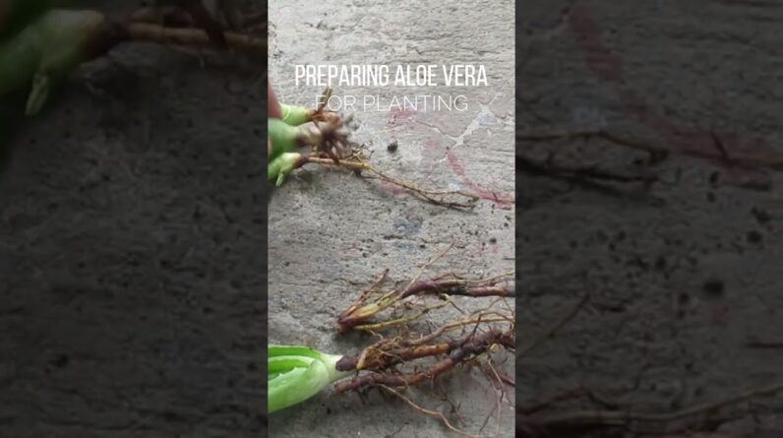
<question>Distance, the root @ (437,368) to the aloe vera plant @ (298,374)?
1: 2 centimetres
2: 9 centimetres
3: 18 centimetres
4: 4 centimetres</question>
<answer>2</answer>
